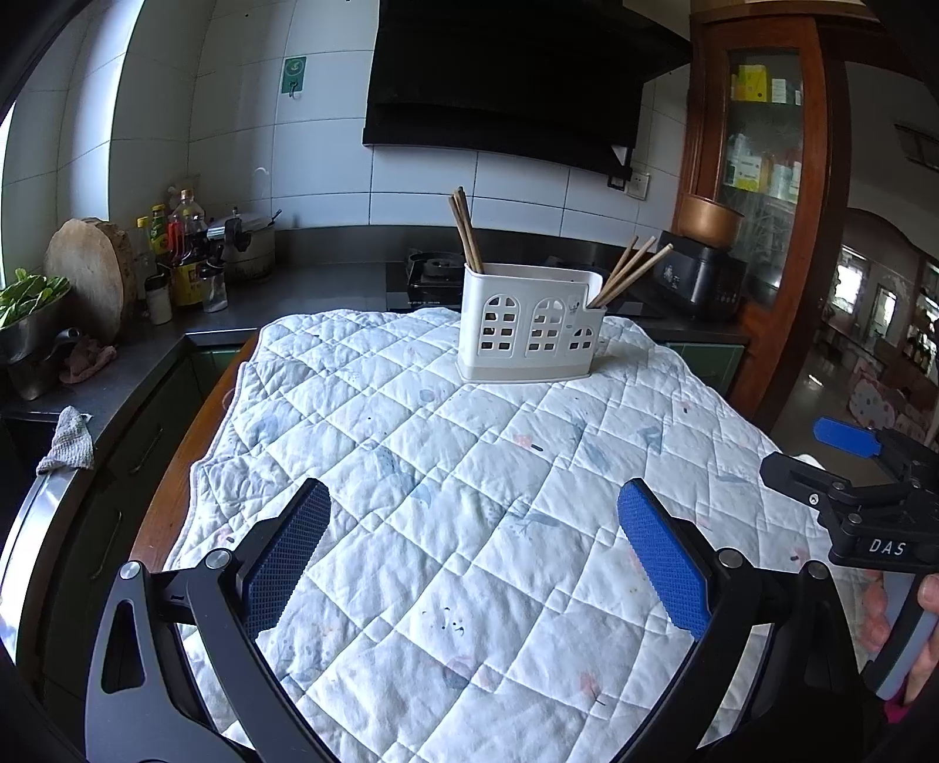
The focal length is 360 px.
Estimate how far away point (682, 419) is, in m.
0.440
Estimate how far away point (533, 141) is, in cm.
94.8
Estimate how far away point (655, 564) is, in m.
0.079
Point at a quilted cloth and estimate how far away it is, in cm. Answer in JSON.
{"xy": [458, 482], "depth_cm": 31.7}
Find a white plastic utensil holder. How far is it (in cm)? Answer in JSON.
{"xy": [532, 326], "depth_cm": 44.4}
